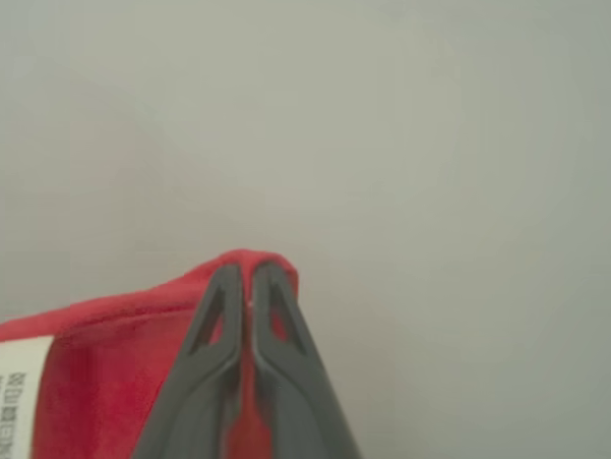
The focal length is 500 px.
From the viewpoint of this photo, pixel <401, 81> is 0.353 m away.
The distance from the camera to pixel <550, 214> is 0.355 m.
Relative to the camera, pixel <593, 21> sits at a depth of 0.329 m.
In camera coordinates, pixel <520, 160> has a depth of 0.350 m.
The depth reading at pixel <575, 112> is 0.340 m.
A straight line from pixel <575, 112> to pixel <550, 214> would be 0.067 m long.
